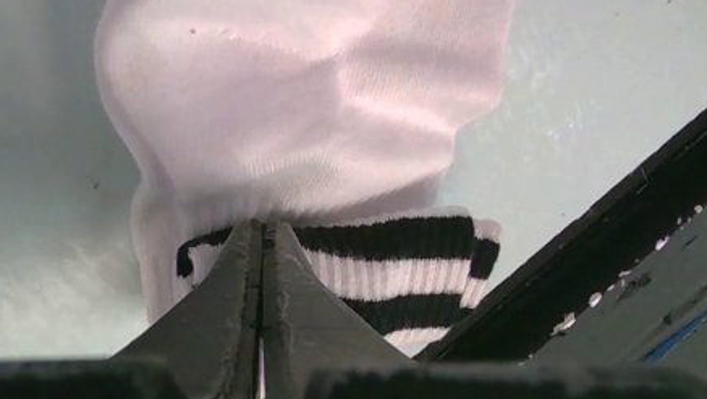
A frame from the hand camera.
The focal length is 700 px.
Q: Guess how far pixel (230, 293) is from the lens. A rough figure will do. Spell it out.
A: one hundred one millimetres
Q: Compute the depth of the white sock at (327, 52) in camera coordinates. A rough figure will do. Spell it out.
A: one hundred forty-three millimetres
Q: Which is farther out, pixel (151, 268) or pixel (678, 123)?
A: pixel (678, 123)
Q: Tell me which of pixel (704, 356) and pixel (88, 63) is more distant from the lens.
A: pixel (704, 356)
